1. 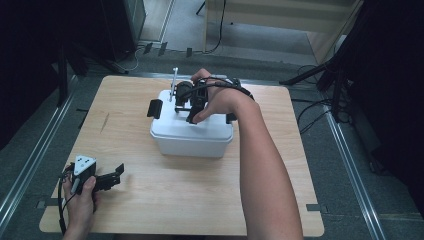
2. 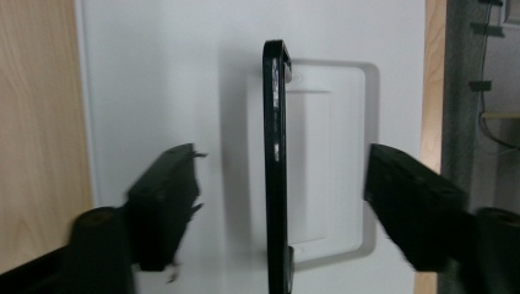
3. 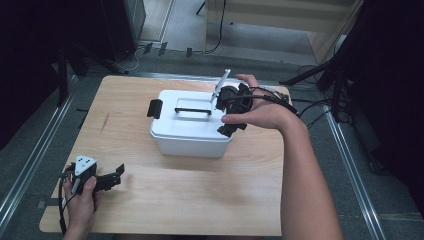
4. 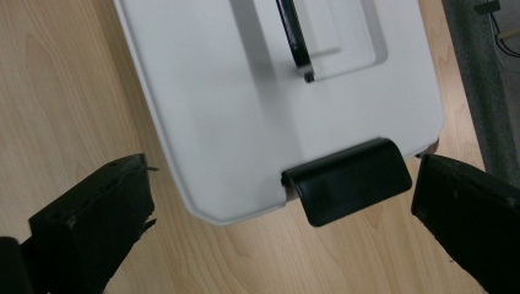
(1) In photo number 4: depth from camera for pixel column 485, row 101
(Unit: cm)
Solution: 112.4
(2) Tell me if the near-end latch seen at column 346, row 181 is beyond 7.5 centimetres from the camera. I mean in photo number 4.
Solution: Yes.
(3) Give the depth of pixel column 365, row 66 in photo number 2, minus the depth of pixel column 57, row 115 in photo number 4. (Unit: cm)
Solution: -10.6
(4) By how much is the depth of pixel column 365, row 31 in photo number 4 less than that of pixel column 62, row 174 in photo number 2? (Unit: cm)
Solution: 6.6
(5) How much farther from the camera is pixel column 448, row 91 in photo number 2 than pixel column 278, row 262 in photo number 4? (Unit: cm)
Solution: 83.0
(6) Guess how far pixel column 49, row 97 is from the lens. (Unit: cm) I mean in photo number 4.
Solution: 25.0
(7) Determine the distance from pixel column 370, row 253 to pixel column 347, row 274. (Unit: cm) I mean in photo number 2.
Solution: 1.8
